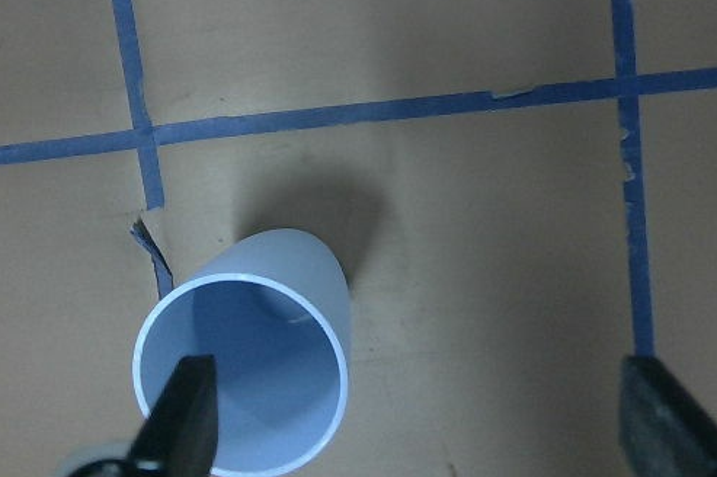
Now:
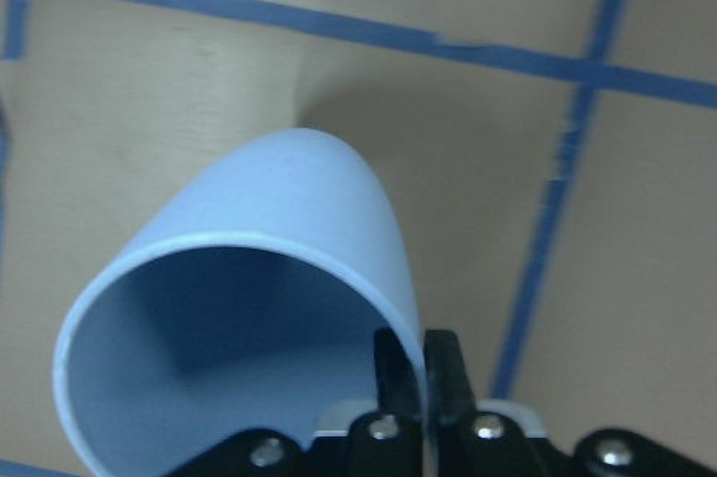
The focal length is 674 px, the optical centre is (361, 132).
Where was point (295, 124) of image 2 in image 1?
[396, 196]
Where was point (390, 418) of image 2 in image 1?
on the gripper
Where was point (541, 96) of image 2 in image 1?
[594, 115]
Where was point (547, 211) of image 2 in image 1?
[628, 208]
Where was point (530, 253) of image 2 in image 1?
[624, 248]
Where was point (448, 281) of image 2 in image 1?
[561, 290]
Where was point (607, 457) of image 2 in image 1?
on the gripper
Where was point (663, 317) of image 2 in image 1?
out of view
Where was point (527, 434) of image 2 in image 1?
on the gripper
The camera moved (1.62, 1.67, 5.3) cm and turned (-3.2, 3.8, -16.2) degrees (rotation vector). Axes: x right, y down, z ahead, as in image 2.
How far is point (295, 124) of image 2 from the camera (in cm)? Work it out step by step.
Same point in image 1: (396, 196)
Lens distortion: small
With the camera's turn undone = (396, 196) rotated by (3.2, -3.8, 16.2) degrees = (338, 160)
Disparity in x = 338 - 295 = 43 px
Pixels from centre = 338 - 361 = -23 px
Depth = (focal length · move right - pixels from centre · move ahead) / disparity = (674 · 1.62 - (-23) · 5.3) / 43 = (1091.88 - (-121.9)) / 43 = 1213.78 / 43 = 28.2 cm
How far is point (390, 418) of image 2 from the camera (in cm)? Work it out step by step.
Same point in image 1: it moves with the camera, so can't triangulate
Depth ≈ 11.4 cm
